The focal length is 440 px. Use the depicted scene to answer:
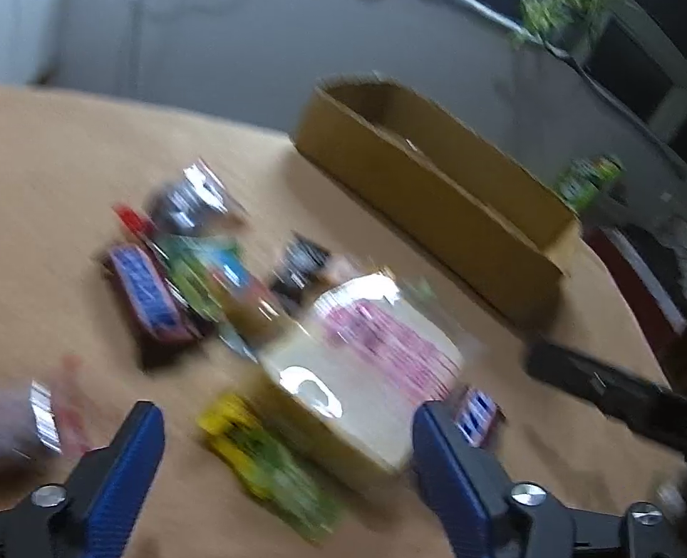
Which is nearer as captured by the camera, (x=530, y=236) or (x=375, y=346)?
(x=375, y=346)

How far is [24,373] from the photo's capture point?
0.502 feet

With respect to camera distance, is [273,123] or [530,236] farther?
[273,123]

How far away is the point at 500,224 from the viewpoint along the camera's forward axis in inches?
11.76

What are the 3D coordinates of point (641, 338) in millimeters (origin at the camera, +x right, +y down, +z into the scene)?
(371, 68, 447)

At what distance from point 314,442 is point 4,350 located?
0.148 m

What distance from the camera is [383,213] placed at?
358 millimetres

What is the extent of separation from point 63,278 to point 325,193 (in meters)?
0.212

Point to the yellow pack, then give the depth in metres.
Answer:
(269, 472), 0.170 metres

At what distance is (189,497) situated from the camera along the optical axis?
0.510 ft

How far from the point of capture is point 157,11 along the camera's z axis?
1.921ft

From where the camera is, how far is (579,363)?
6.35 inches

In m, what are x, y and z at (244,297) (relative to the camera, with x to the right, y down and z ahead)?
(-0.051, 0.009, 0.222)

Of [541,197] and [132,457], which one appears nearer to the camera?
[132,457]

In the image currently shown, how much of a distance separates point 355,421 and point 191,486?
0.074 m

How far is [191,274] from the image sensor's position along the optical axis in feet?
0.718

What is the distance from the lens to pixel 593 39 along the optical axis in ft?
2.234

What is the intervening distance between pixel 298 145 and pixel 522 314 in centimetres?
23.5
